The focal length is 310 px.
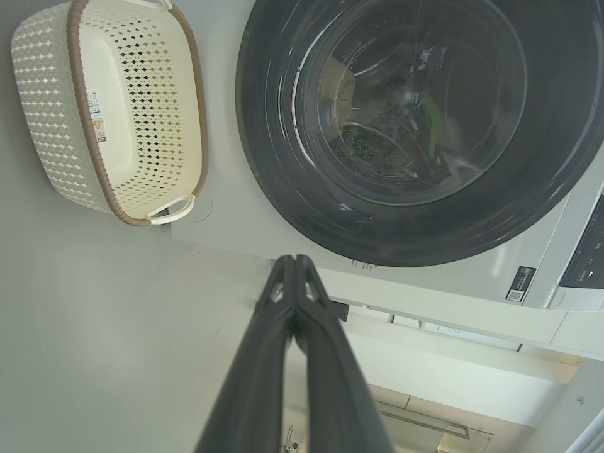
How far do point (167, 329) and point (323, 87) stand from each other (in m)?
0.66

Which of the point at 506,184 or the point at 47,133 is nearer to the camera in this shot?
the point at 47,133

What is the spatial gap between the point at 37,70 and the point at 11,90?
0.12 meters

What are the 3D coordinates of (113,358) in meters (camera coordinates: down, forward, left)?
(0.255, 0.577, 0.363)

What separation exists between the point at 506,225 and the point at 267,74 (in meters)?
0.39

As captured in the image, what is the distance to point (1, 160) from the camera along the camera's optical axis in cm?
35.3

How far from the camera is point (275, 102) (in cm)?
45.5

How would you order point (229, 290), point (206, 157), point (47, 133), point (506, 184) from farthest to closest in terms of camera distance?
point (229, 290), point (206, 157), point (506, 184), point (47, 133)

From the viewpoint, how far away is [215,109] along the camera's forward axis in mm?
480

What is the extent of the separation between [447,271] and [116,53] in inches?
23.74

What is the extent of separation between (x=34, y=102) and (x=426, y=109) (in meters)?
0.48

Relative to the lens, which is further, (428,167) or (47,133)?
(428,167)

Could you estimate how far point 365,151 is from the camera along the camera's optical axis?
0.48 metres

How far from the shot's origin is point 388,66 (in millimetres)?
436

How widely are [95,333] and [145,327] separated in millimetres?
143

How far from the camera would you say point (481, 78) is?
0.40 m

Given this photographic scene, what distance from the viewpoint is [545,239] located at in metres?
0.44

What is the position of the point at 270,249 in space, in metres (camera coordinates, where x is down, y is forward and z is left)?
(0.042, 0.555, 0.057)

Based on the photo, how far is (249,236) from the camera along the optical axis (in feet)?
1.82

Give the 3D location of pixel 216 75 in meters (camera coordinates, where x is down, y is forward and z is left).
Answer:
(-0.232, 0.458, 0.130)

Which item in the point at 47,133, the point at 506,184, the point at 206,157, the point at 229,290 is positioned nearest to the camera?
the point at 47,133

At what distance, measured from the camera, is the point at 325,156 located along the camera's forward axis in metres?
0.50

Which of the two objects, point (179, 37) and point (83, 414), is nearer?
point (179, 37)
